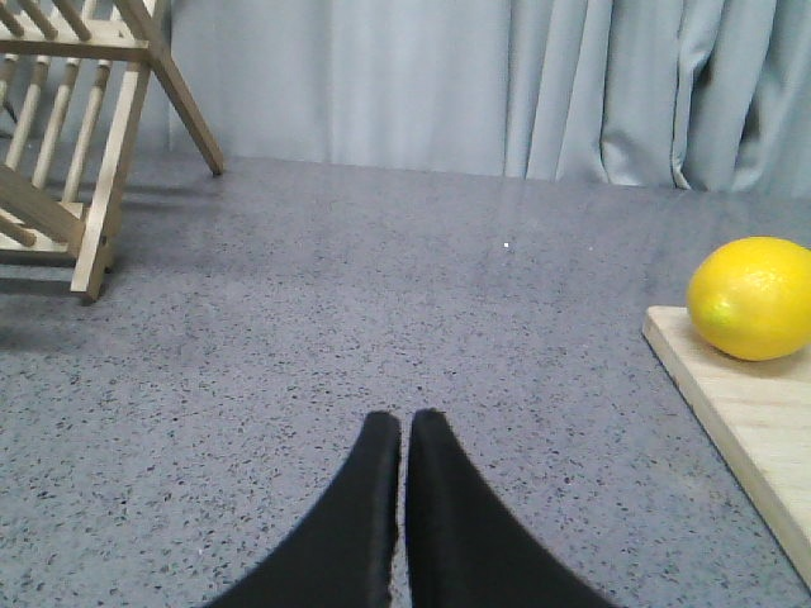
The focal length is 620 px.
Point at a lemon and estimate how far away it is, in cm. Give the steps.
Position in the image: (750, 290)
Edges: (748, 237), (748, 360)
Span in the image = 360 - 237 = 123 px
Physical span: about 6.7 cm
Depth = focal length * physical span / span in the image = 620 * 6.7 / 123 = 33.8 cm
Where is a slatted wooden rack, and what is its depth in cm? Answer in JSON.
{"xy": [43, 227], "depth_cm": 35.9}
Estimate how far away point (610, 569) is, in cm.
24.1
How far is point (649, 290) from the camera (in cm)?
46.4
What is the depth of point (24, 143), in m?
0.47
